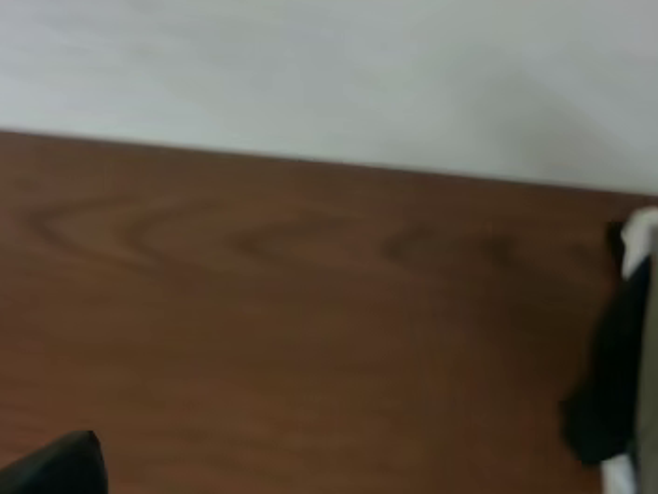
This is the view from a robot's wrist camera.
The camera depth at the point at column 58, row 425 is 478 millimetres.
Seen from the camera, the point at column 150, row 478 lies at a depth of 450 millimetres.
Looking through the camera, the point at column 397, row 301 is about 512 millimetres away.
The point at column 483, row 60 has a depth from the camera of 468 millimetres.
Seen from the camera, the point at column 612, row 312 lies at a depth of 472 millimetres.
Along the camera's viewing axis, the point at column 543, row 342 is 479 millimetres out.
The point at column 397, row 301 and the point at column 483, row 60 are 208 millimetres apart.
